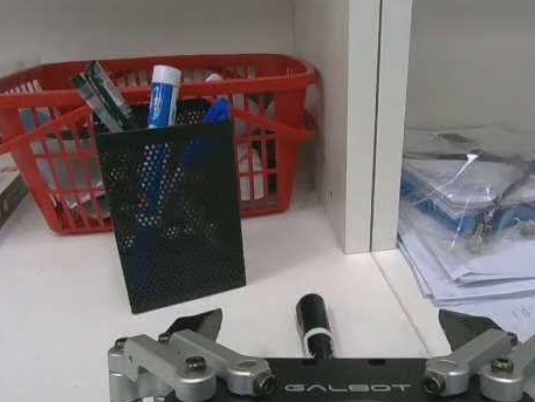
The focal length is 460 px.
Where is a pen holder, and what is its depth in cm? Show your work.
Position in the image: (170, 177)
Edges: (113, 216), (236, 191)
Span in pixels = √((236 - 113)² + (216 - 191)²) = 126 px
Real span ≈ 6.8 cm
Distance from the camera = focal length × real span / span in pixels = 460 × 6.8 / 126 = 24.8 cm
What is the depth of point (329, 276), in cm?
30.8
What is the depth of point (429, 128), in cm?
56.1
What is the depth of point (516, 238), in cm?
31.4
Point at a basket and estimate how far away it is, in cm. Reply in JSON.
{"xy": [40, 116], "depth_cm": 30.6}
